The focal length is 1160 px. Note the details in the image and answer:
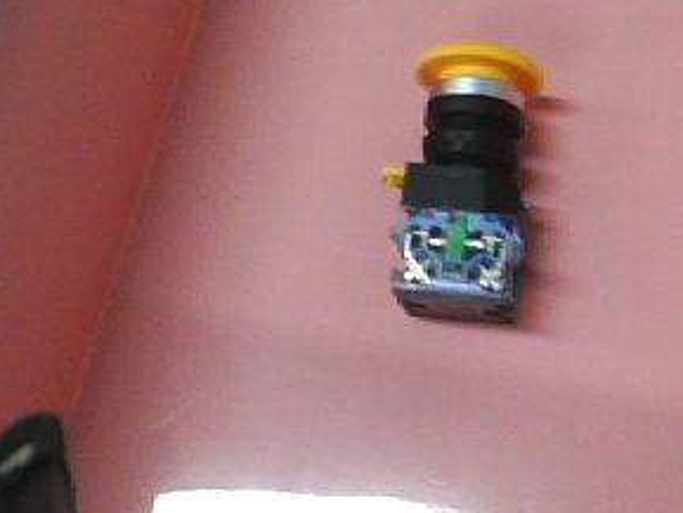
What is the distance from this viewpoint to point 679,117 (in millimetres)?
351

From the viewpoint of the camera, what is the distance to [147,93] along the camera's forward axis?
0.364 metres

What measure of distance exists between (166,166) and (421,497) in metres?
0.131

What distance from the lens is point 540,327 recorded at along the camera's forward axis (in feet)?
1.101

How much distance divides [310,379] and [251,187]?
65 millimetres

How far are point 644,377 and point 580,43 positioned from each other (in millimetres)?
109

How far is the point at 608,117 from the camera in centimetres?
35.5

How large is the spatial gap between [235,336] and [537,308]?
0.089 metres

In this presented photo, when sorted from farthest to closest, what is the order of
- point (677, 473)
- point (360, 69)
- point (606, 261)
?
point (360, 69) > point (606, 261) > point (677, 473)

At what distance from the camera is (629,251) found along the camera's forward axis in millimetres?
339

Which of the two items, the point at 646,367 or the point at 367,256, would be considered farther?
the point at 367,256

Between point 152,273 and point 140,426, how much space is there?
0.047 meters

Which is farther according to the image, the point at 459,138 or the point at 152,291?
the point at 152,291

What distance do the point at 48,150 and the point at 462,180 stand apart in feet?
0.369

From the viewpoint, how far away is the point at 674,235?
0.338 metres

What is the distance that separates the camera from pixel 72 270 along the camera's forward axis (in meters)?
0.338

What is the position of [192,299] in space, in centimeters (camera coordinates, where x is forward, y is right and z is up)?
(35.5, -4.5, -1.3)

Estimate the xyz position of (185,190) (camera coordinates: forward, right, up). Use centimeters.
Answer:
(36.8, -4.9, 2.1)

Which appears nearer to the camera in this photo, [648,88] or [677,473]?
[677,473]

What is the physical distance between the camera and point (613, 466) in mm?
318

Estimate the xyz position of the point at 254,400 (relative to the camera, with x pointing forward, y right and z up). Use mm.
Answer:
(341, -25, -41)

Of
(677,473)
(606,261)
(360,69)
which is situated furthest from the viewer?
(360,69)

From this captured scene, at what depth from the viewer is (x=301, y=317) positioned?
34.8 cm
